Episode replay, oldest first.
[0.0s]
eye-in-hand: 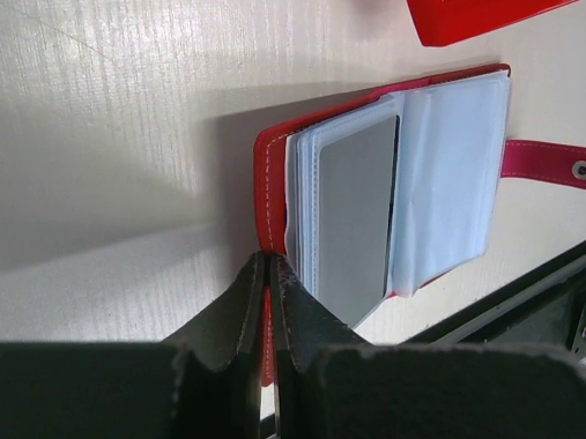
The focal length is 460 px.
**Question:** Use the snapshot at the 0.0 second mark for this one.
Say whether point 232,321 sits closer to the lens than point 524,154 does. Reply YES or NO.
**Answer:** YES

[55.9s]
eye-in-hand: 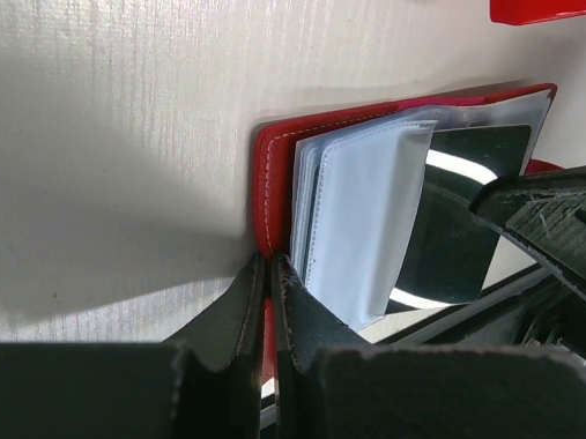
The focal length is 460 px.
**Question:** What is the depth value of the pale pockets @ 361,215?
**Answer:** Approximately 15.9 centimeters.

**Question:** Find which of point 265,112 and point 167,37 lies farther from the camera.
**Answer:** That's point 265,112.

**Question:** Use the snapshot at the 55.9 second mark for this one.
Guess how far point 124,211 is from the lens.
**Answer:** About 11.0 centimeters from the camera.

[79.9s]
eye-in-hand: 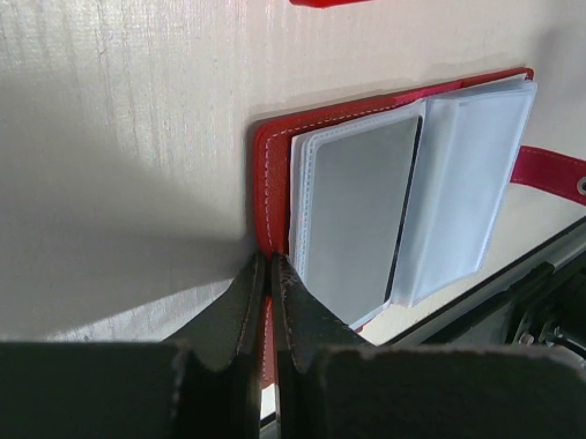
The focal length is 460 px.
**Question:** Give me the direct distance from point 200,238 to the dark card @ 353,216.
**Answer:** About 5.5 centimeters.

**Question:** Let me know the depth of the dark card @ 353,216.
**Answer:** I'd say 15.6 centimeters.

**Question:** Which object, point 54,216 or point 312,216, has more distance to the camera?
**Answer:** Looks like point 312,216.

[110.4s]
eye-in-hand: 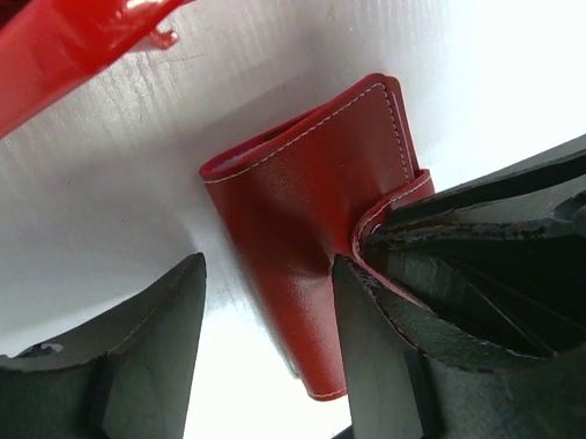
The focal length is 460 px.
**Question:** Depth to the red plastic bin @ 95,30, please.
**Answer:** 5.5 centimeters.

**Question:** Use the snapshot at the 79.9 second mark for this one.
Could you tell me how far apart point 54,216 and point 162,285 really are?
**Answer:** About 3.7 centimeters, straight-line.

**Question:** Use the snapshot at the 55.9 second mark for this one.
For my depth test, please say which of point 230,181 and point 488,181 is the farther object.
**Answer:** point 488,181

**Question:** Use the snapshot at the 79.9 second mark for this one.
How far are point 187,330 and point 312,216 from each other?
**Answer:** Straight line: 6.7 centimeters.

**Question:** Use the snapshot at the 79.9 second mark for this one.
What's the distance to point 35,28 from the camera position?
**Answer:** Depth: 8.0 centimeters.

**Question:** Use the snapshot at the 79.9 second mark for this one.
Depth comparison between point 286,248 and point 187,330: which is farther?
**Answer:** Point 286,248 lies farther out.

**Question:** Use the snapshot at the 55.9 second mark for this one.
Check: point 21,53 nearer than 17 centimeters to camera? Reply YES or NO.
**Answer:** YES

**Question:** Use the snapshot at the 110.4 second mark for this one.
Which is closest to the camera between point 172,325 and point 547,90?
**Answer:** Looks like point 172,325.

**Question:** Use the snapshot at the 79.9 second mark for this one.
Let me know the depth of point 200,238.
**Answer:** Somewhere near 12.6 centimeters.

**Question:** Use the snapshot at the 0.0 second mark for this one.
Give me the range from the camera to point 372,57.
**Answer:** Roughly 17.2 centimeters from the viewpoint.

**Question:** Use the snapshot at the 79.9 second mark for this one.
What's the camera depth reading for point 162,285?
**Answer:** It's 12.5 centimeters away.

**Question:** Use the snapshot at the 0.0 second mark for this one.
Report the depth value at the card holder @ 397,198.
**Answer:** It's about 19.1 centimeters away.

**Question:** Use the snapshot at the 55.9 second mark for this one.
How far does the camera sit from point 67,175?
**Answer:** Approximately 9.7 centimeters.

